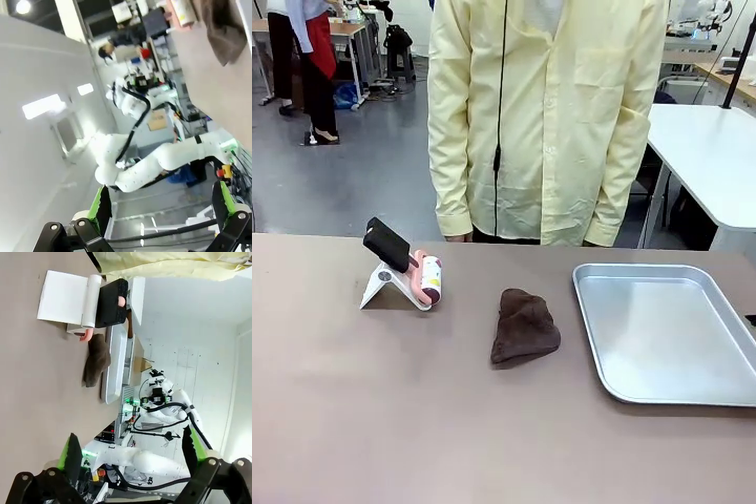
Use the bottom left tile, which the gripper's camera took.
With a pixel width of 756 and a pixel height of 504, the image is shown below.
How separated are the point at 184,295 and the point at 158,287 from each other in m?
0.457

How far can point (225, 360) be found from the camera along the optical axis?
341.4cm

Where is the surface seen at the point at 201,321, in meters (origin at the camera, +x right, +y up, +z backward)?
(1.520, 1.167, -3.527)

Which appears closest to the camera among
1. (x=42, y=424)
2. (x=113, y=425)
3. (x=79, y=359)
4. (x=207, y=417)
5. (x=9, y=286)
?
(x=9, y=286)

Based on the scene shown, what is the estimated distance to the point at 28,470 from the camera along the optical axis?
1.028 feet

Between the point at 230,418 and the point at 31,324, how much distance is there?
383.6 cm

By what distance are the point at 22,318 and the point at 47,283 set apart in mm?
92

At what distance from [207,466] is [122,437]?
2303mm

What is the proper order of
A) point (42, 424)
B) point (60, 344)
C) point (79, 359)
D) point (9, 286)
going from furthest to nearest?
1. point (79, 359)
2. point (60, 344)
3. point (42, 424)
4. point (9, 286)

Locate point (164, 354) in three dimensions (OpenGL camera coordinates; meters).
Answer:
(0.752, 0.460, -3.629)

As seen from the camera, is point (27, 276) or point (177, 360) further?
point (177, 360)

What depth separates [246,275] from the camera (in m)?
1.775

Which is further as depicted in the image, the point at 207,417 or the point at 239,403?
the point at 207,417

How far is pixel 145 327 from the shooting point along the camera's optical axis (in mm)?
3714

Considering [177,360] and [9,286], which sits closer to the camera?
[9,286]

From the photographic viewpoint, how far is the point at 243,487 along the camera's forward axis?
6.8 cm

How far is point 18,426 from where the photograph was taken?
0.949 feet

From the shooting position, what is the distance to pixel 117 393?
1.016m

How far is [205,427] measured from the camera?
11.190 ft

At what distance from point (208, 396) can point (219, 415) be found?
0.458 m

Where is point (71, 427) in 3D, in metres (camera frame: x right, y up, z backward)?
(-0.155, -0.139, -0.507)

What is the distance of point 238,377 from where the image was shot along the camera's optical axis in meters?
3.196

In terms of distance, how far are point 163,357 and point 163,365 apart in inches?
6.52
